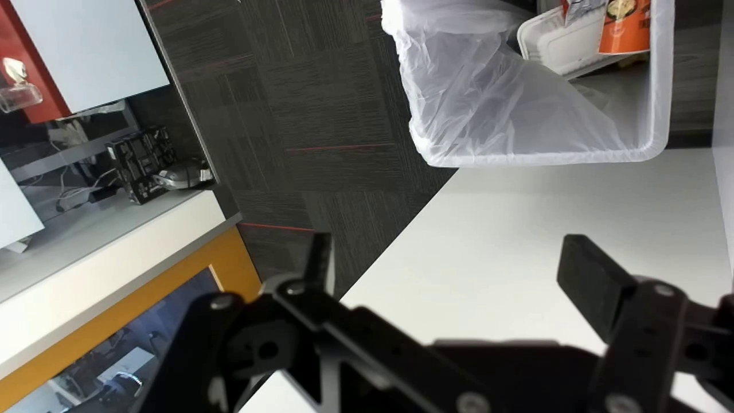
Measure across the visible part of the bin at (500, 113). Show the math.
Actual size ≈ 38.5 cm
Edges: (402, 83), (671, 83)
Size in pixels = 671 - 402 = 269 px
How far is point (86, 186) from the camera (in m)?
3.26
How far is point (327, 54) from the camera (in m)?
1.72
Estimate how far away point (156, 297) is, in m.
2.45
